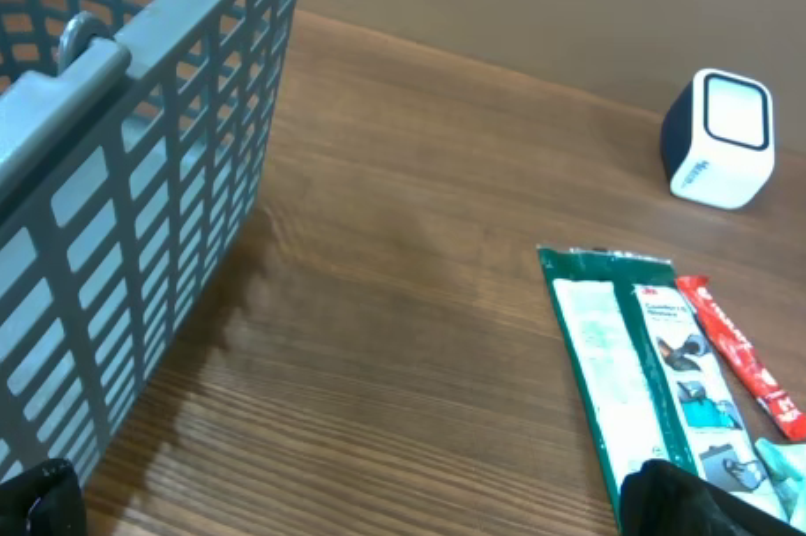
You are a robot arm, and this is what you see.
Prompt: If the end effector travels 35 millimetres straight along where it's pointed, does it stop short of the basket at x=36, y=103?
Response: Yes.

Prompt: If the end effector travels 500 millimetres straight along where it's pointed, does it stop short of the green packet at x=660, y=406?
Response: No.

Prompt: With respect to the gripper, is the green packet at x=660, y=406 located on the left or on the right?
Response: Right.

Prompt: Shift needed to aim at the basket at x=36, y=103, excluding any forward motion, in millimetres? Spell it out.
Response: Left seventy-eight millimetres, up fifty-two millimetres.

